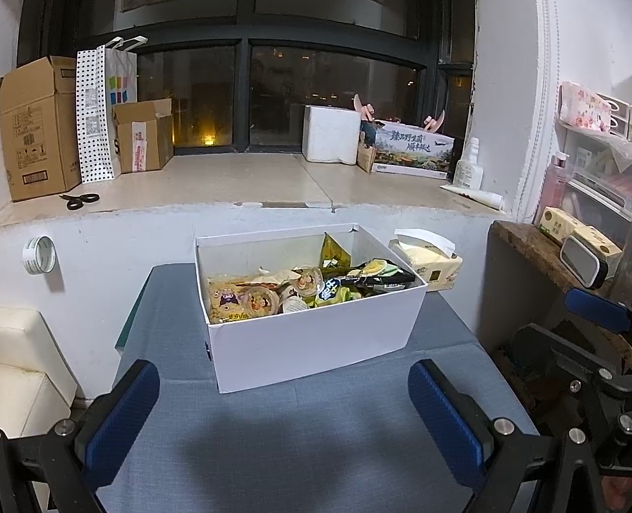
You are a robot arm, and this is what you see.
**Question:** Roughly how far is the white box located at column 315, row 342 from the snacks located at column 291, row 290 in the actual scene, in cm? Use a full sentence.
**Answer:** Taking depth into account, the white box located at column 315, row 342 and the snacks located at column 291, row 290 are 9.3 centimeters apart.

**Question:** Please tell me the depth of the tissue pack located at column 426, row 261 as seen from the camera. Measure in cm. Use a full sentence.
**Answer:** The z-distance from the camera to the tissue pack located at column 426, row 261 is 53.6 centimeters.

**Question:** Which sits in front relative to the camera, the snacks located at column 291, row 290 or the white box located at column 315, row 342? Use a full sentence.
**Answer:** Of the snacks located at column 291, row 290 and the white box located at column 315, row 342, the camera is closer to the white box.

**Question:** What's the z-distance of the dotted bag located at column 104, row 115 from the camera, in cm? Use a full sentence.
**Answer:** The distance from the camera to the dotted bag located at column 104, row 115 is 58.7 centimeters.

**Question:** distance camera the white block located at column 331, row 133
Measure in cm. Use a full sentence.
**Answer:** In camera coordinates, the white block located at column 331, row 133 has a depth of 87.6 centimeters.

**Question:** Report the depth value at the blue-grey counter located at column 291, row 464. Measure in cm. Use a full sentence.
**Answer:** The blue-grey counter located at column 291, row 464 has a depth from the camera of 26.3 centimeters.

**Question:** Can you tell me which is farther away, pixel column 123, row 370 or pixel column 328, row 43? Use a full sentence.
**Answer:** Between pixel column 328, row 43 and pixel column 123, row 370, the one that lies farther from the camera is pixel column 328, row 43.

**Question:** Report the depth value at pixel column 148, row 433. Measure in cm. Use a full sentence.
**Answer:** The camera sees pixel column 148, row 433 at a depth of 25.9 centimeters.

